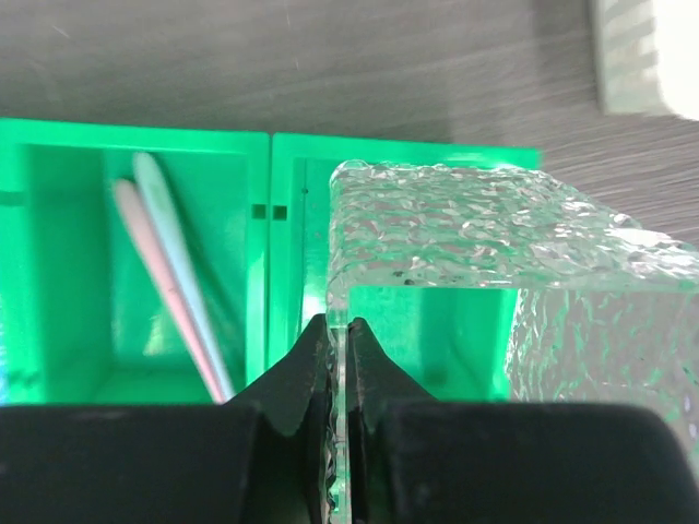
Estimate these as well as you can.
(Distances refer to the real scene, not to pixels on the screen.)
* **straight-line distance the point at column 57, row 132 to the point at column 173, row 252:** 8.8 centimeters
* **nearer of the point at column 500, row 341 and the point at column 178, row 300:** the point at column 500, row 341
* **nearer to lens (the point at column 690, row 191 / the point at column 489, row 299):** the point at column 489, row 299
* **range to the point at column 173, row 252:** 27.4 centimeters
* **the point at column 9, row 321 camera distance:** 22.9 centimeters
* **distance camera to the point at column 57, row 132:** 20.9 centimeters
* **distance between the point at column 489, row 299 and the point at column 690, row 191:** 16.8 centimeters
